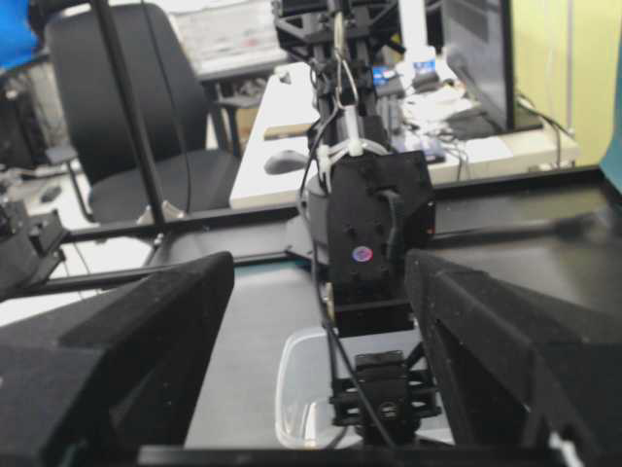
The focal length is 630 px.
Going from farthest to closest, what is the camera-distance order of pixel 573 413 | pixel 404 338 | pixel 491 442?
pixel 404 338 → pixel 491 442 → pixel 573 413

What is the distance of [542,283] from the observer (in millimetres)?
666

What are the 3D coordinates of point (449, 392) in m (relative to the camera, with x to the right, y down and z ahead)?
(0.028, 0.030, 0.125)

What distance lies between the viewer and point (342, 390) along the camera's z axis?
43.1 cm

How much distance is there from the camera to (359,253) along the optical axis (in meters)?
0.39

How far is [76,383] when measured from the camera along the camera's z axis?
0.263 feet

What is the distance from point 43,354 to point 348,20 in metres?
0.47

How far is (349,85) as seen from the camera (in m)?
0.48

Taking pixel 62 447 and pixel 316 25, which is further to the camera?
pixel 316 25

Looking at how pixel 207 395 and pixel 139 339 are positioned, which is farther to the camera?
pixel 207 395

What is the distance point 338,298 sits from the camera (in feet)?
1.30

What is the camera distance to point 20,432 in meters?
0.08

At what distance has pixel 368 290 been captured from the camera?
0.39 m

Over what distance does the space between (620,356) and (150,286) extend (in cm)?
7.8

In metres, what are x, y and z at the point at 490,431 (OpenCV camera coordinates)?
(0.034, 0.035, 0.116)

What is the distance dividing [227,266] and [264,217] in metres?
0.76

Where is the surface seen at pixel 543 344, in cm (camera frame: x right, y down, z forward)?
(3.2, 1.4, 8.6)

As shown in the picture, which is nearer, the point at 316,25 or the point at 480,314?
the point at 480,314

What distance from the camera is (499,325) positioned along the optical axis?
0.314 feet

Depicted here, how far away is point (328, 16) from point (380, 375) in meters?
0.29

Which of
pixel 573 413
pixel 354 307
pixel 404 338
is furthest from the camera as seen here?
pixel 404 338

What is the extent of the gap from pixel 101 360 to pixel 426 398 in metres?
0.37
